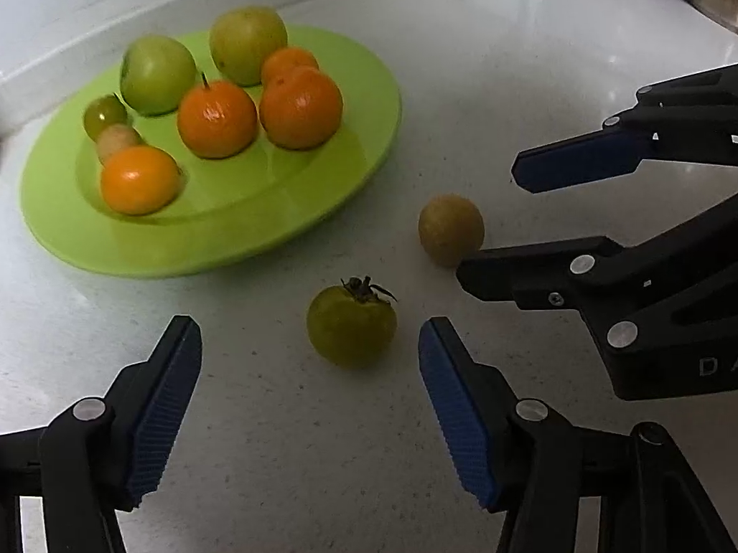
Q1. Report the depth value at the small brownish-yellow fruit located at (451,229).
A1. 6.3in.

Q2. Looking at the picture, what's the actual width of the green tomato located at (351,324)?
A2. 1.2in.

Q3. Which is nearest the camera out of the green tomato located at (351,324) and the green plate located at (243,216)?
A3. The green tomato.

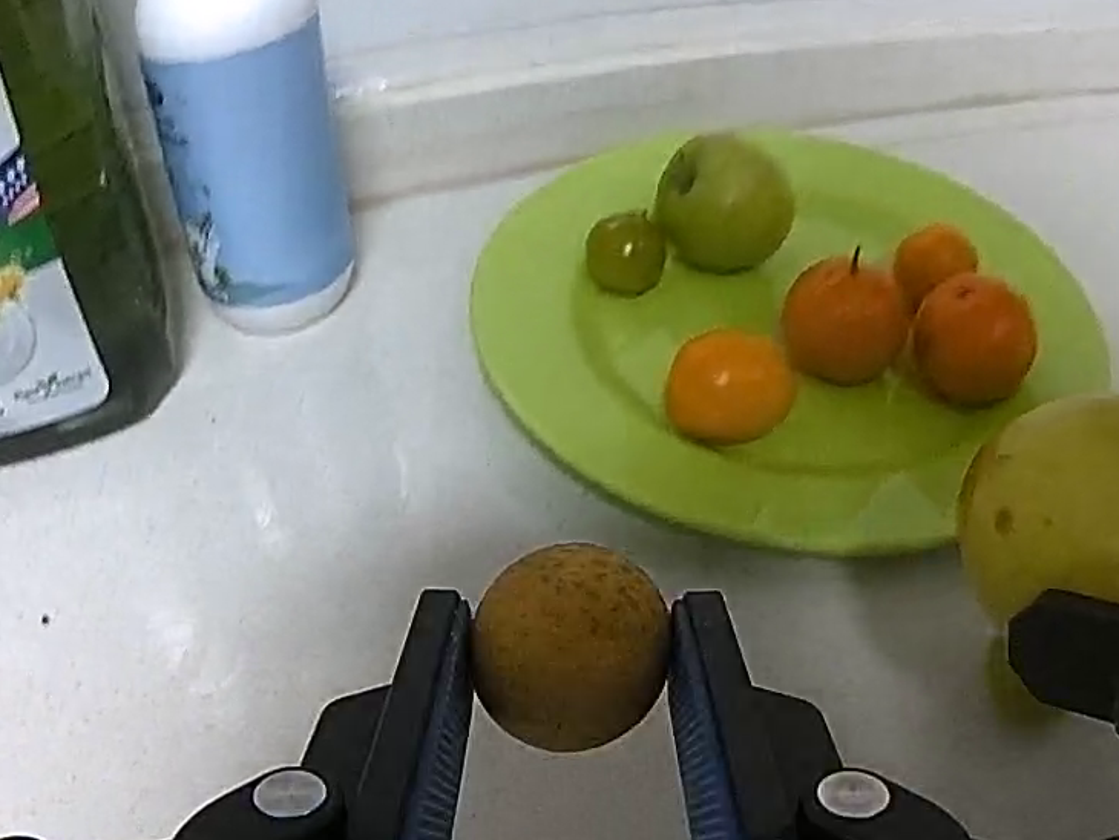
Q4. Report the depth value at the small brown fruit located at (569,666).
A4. 4.2in.

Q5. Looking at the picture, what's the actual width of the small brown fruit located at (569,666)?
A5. 1.0in.

